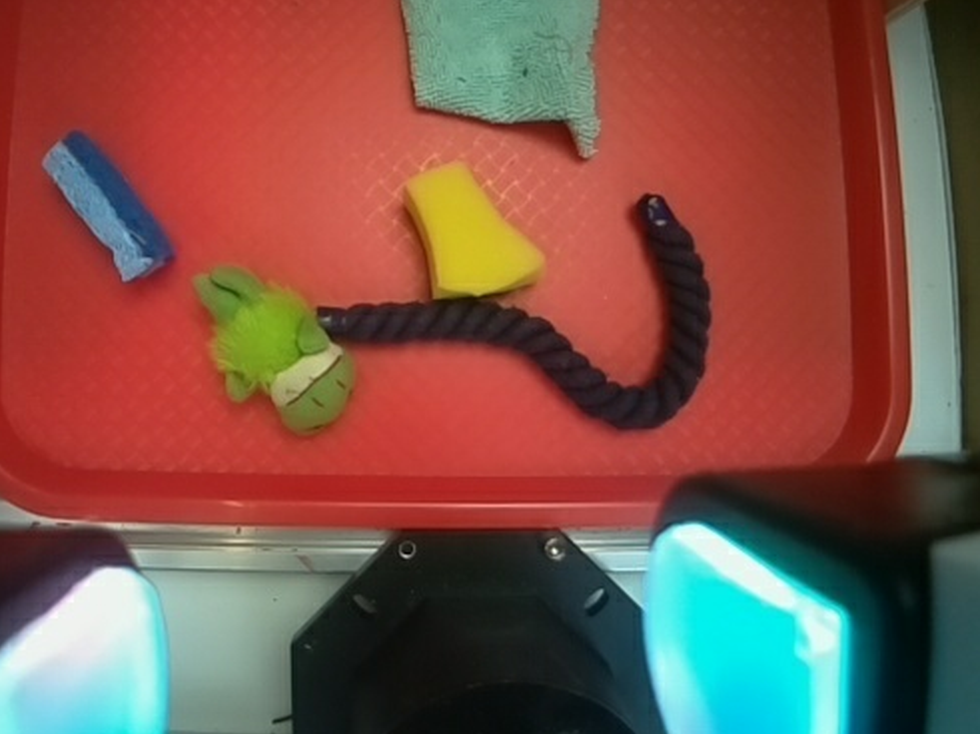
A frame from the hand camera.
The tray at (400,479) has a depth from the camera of 265 millimeters.
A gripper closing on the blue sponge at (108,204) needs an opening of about 23 millimeters.
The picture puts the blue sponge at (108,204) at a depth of 250 millimeters.
